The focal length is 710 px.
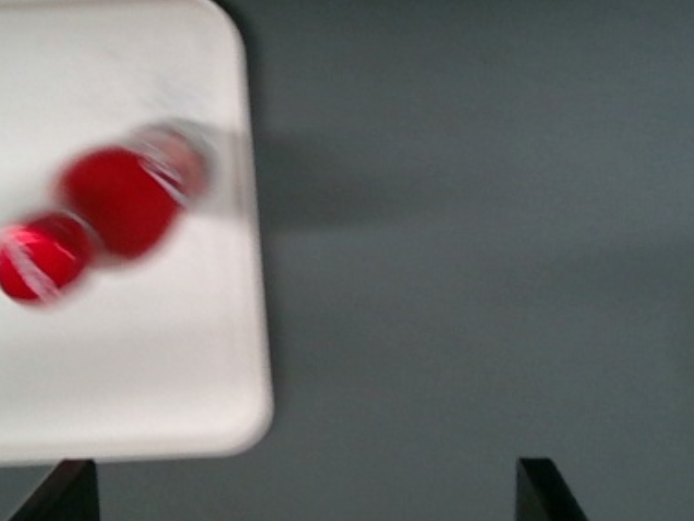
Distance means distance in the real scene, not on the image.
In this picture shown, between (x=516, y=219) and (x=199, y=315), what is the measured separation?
0.618 feet

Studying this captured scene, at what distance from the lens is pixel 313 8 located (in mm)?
365

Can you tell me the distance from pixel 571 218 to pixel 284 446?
218mm

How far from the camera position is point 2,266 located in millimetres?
217

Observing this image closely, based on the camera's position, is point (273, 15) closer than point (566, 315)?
Yes

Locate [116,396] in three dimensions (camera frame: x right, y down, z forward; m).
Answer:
(-0.136, 0.080, 0.422)

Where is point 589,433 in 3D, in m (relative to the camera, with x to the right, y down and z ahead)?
(0.150, 0.107, 0.445)

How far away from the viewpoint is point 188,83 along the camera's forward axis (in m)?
0.371

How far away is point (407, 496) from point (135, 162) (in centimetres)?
28.4

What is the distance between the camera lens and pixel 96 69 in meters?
0.368

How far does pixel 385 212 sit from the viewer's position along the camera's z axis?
15.68 inches

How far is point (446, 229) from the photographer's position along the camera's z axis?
402 millimetres

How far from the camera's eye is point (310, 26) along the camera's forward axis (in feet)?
1.205

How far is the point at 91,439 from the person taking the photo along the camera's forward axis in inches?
16.88

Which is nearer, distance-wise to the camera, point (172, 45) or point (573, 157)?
point (172, 45)

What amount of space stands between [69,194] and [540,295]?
0.892 ft

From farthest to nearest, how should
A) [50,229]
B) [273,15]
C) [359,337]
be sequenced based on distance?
1. [359,337]
2. [273,15]
3. [50,229]
